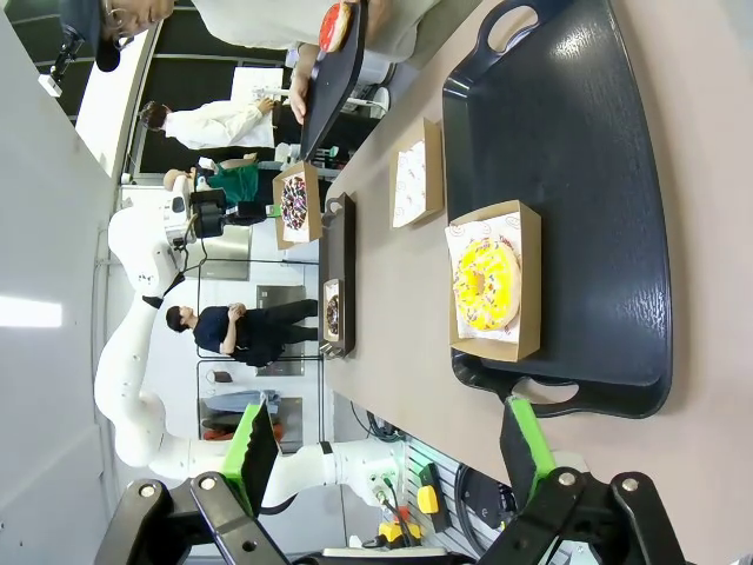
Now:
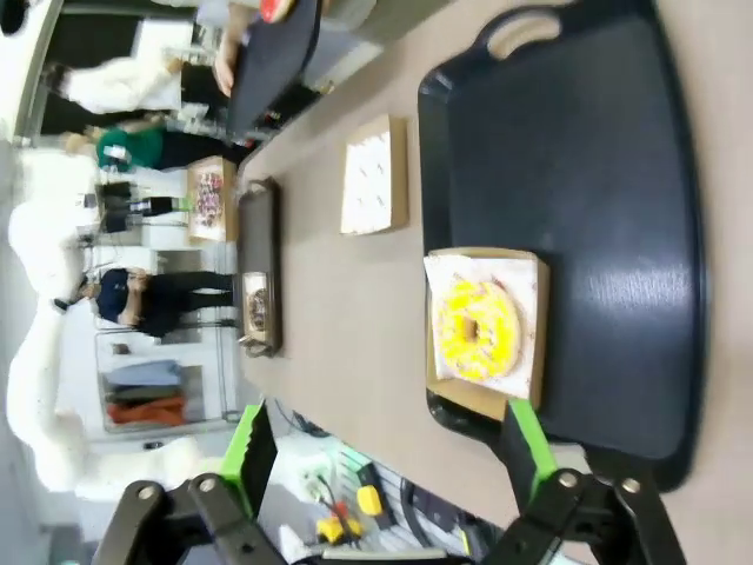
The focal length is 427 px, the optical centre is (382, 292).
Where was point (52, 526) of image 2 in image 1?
hidden
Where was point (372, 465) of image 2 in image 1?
[432, 466]
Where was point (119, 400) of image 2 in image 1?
[216, 425]
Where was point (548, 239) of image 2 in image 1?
[541, 194]
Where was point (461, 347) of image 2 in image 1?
[471, 300]
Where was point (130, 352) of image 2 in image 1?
[230, 381]
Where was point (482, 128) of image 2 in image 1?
[491, 114]
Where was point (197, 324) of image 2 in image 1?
[299, 357]
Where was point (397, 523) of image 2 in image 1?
[451, 524]
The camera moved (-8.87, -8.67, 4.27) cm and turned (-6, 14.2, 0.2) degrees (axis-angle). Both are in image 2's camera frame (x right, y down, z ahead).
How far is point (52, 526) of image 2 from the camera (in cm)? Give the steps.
Match in image 1: hidden, so can't triangulate
Estimated depth ≈ 286.2 cm
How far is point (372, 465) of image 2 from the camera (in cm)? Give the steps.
Match in image 1: (432, 466)
Lens distortion: too large to triangulate
Estimated depth ≈ 85.9 cm
